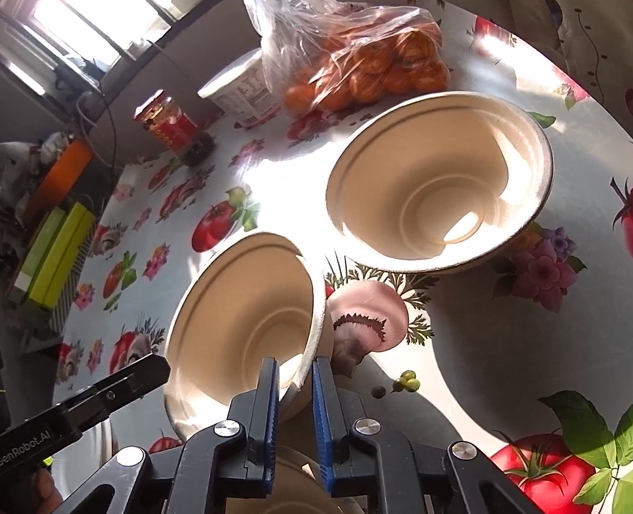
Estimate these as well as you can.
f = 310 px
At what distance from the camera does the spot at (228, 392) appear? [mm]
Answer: The spot at (228, 392) sits about 177 millimetres away.
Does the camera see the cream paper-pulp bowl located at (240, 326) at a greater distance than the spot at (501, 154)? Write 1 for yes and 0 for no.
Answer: 1
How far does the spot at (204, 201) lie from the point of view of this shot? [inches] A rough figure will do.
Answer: Somewhere near 15 inches.
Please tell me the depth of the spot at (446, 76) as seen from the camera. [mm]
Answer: 243 millimetres.
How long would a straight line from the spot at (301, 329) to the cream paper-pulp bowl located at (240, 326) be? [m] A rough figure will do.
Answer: About 0.04 metres apart.
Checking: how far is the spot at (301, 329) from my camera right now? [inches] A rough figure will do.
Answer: About 7 inches from the camera.
